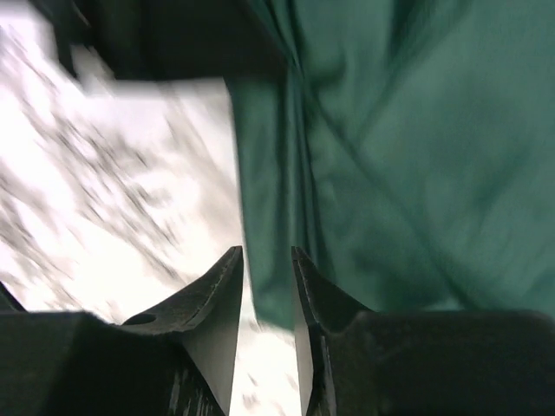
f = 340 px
[INFO] the surface at x=329, y=259 camera depth: 8 inches
[INFO] viewer distance to the surface at x=271, y=130: 8 inches
[INFO] the surface at x=282, y=229 distance to camera: 8 inches
[INFO] measured depth of the surface at x=391, y=151: 7 inches
